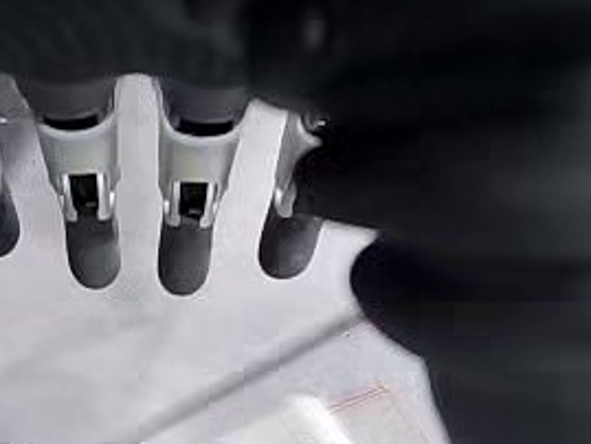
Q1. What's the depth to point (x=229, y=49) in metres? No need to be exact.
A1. around 0.07 m

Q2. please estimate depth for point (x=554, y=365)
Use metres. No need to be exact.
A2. around 0.07 m

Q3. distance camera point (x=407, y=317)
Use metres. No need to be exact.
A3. around 0.07 m

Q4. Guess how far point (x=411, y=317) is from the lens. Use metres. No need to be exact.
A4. around 0.07 m

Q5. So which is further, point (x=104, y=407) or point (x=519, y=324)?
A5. point (x=104, y=407)

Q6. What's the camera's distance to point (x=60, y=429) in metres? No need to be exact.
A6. around 0.59 m

